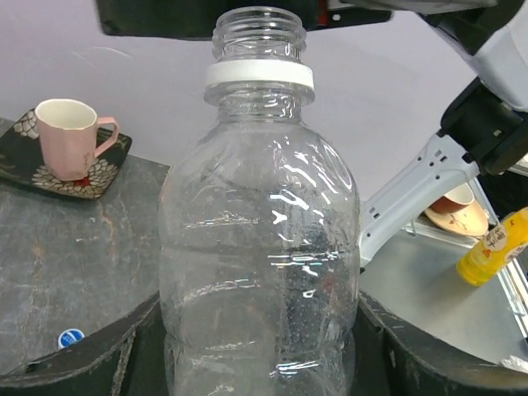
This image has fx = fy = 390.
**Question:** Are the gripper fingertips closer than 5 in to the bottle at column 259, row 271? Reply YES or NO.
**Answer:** YES.

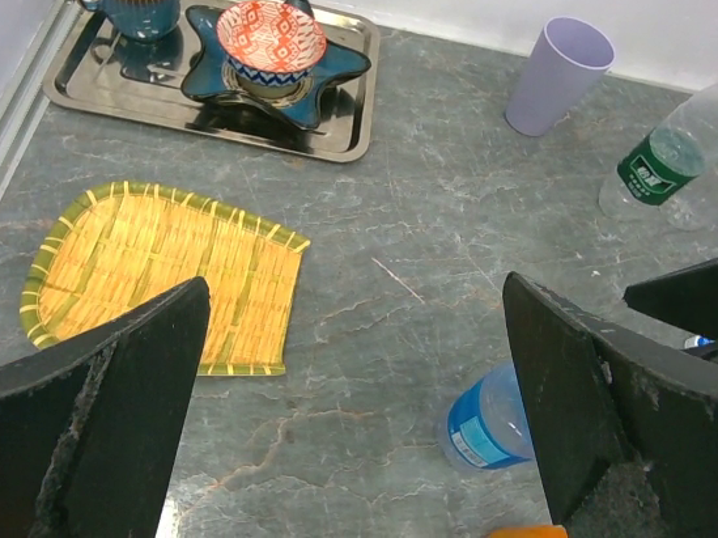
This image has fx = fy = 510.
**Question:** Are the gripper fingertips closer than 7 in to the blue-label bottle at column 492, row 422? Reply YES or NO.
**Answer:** NO.

